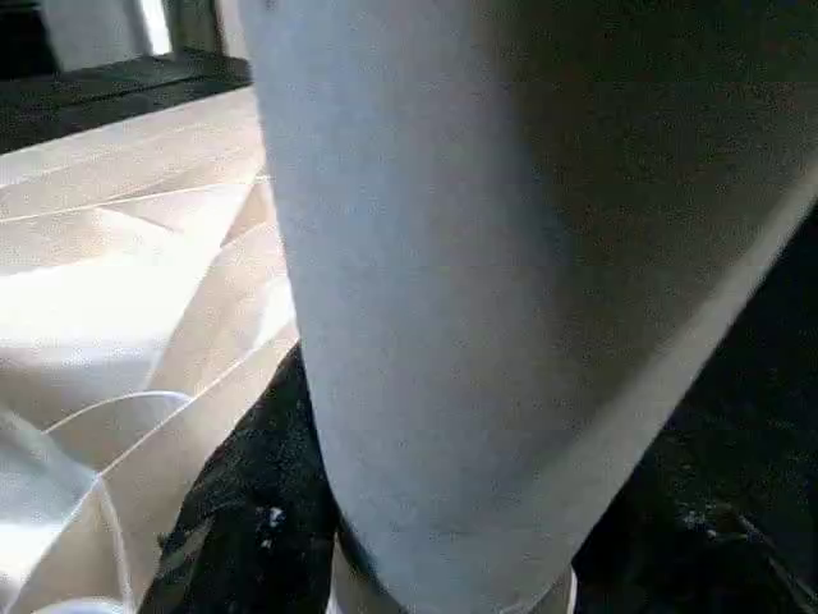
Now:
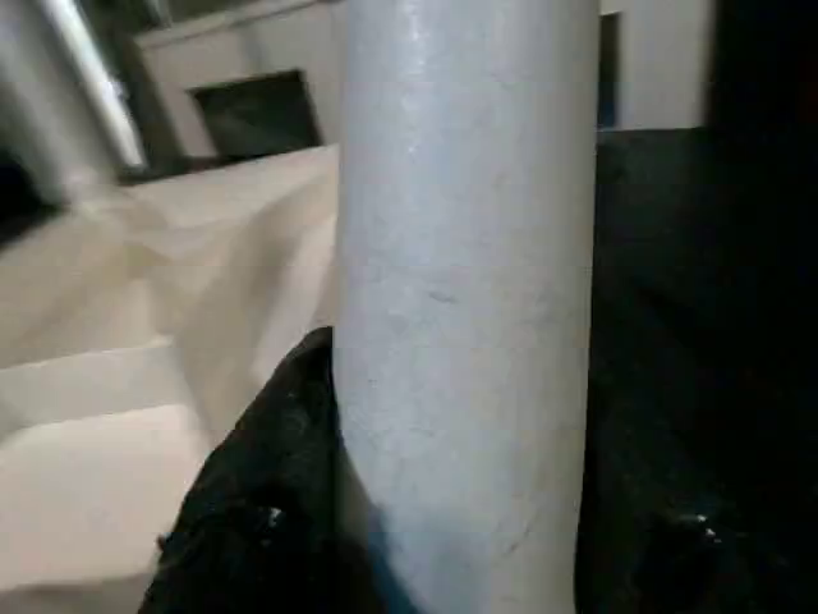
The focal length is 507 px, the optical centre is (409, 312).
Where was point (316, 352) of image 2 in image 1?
on the gripper
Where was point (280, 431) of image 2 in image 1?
on the gripper
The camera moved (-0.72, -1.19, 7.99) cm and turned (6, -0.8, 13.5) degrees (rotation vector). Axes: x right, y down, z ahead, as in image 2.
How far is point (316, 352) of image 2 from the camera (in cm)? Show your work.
In image 1: it moves with the camera, so can't triangulate
Estimated depth: about 8.8 cm
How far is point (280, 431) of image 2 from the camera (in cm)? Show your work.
In image 1: it moves with the camera, so can't triangulate
Estimated depth: about 7.2 cm
